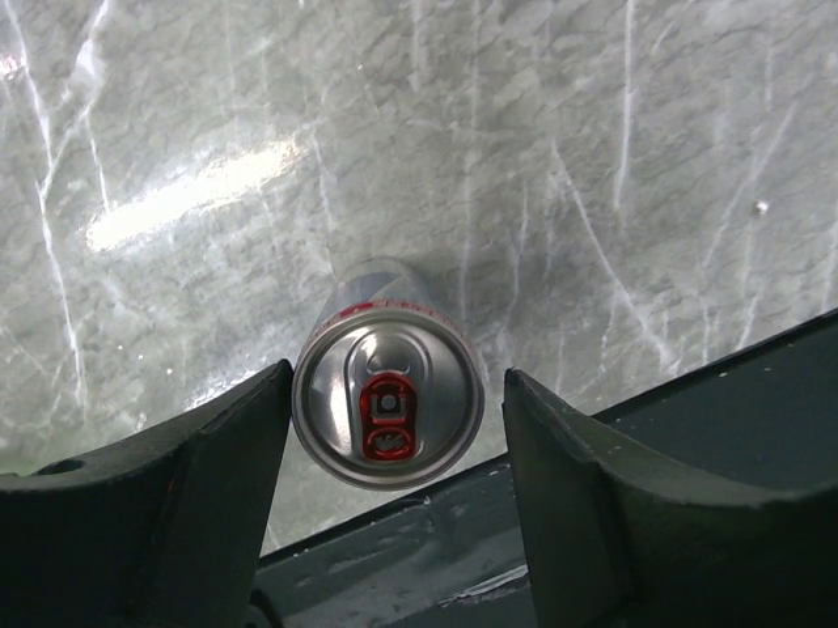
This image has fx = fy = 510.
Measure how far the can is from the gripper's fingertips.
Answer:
About 1.7 cm.
